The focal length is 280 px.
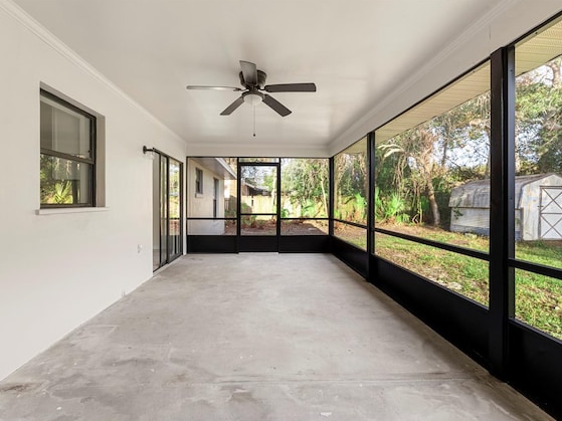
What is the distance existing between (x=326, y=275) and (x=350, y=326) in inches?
80.3

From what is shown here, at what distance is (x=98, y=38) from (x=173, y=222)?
164 inches

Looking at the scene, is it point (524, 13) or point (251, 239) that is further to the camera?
point (251, 239)

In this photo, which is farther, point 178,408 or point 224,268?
point 224,268

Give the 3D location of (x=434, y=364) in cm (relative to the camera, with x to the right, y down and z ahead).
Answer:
(122, 122, 226)

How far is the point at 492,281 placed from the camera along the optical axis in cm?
216

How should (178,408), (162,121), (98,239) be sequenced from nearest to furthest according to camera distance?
(178,408)
(98,239)
(162,121)

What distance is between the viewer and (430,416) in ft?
5.58

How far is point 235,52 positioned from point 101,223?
2413mm

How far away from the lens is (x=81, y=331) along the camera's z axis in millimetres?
2804

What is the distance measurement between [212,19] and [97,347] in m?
2.89

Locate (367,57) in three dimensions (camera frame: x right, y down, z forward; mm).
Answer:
(845, -1492, 2764)

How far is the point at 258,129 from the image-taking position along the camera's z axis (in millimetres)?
5496

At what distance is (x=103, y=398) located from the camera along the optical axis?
6.10 feet

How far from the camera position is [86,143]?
321cm

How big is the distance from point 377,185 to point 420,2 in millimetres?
2857

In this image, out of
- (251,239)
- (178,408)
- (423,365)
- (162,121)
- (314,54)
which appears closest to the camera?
(178,408)

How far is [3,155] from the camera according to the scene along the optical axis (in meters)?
2.04

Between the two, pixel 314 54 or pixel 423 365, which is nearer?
pixel 423 365

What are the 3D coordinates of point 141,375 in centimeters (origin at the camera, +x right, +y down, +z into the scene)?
(-103, 121, 210)

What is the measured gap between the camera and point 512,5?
196 centimetres

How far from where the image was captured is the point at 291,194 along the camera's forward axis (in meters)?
7.30

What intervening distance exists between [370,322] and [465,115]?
101 inches
